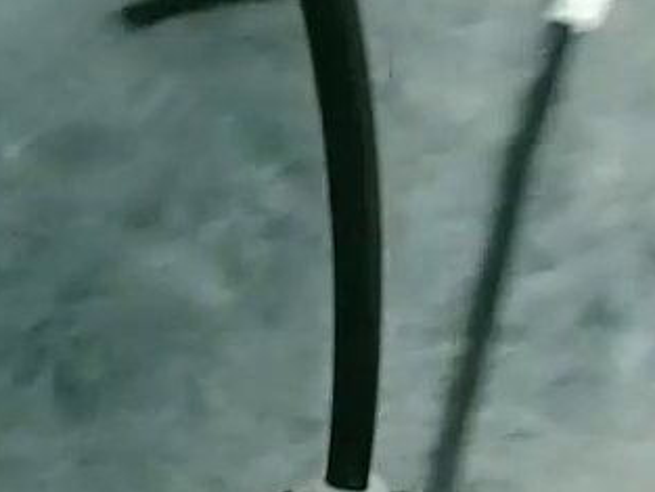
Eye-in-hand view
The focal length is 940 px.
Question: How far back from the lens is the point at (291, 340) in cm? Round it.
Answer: around 20cm

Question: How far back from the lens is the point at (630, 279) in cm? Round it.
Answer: around 20cm

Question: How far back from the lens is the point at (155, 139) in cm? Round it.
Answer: around 22cm

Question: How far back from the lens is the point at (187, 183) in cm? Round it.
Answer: around 21cm

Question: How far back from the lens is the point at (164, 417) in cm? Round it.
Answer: around 21cm

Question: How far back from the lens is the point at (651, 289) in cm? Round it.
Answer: around 19cm

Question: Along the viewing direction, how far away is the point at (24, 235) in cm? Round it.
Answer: around 22cm

